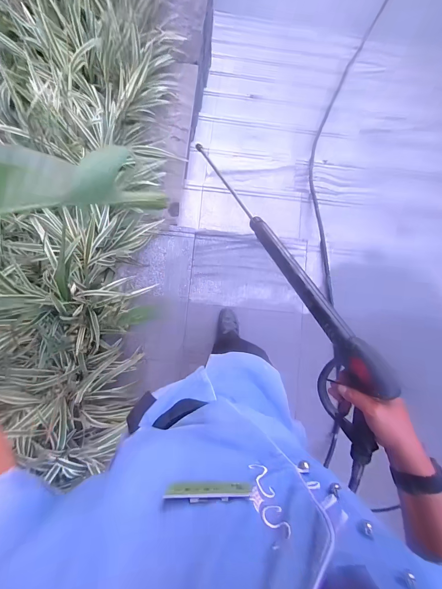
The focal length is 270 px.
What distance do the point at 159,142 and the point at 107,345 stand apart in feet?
3.504

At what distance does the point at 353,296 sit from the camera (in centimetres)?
149.7

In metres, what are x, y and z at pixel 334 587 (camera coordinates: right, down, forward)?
(0.066, 0.169, 0.157)

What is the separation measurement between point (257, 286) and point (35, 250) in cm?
109.1

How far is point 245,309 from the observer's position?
1.498 m

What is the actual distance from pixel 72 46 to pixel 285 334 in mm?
1753

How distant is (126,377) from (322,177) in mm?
1806

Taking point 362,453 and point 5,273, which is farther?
point 5,273

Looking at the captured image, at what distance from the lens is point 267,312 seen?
1.481 meters

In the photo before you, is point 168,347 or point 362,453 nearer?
point 362,453

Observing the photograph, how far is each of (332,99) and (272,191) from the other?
1225 millimetres

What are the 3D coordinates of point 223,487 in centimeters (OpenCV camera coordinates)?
(0.2, 15.8, 22.3)

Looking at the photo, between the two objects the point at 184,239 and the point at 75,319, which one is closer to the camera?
the point at 75,319

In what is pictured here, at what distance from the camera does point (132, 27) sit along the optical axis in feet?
4.323

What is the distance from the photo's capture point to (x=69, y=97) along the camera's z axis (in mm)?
1268

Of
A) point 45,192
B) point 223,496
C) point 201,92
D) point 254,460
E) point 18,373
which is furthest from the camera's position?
point 201,92

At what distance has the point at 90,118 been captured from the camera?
4.477 ft

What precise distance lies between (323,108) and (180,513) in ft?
9.181

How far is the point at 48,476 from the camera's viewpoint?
3.399 feet

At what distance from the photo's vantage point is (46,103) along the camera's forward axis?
3.816 ft

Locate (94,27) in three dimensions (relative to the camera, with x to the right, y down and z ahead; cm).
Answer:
(-64.2, -135.5, 137.9)

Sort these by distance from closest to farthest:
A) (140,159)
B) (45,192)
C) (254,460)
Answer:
(254,460) < (45,192) < (140,159)

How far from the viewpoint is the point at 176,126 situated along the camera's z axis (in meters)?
1.501
